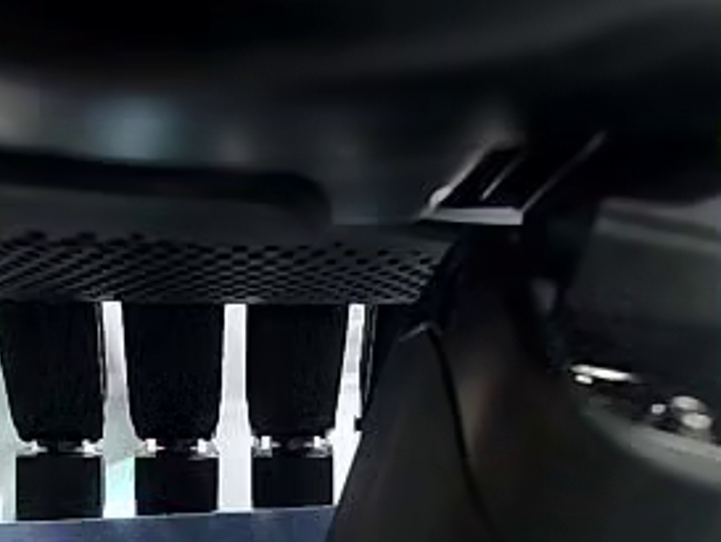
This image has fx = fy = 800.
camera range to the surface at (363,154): 2 in.
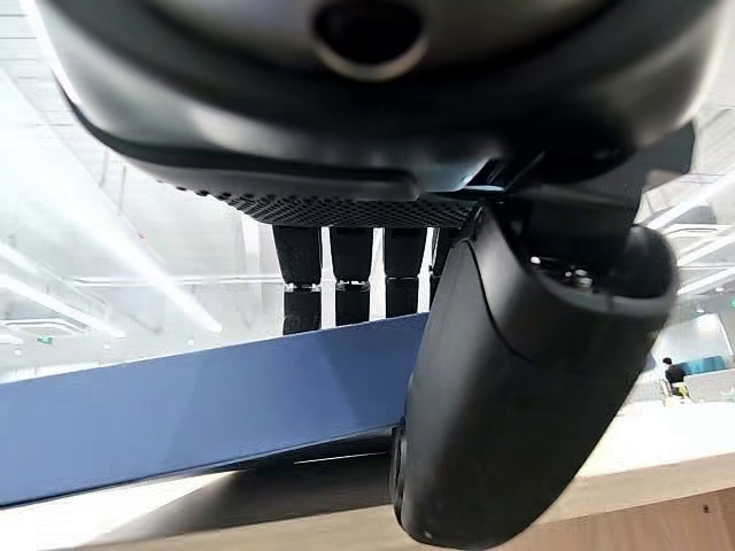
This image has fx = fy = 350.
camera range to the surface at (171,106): 2 in.
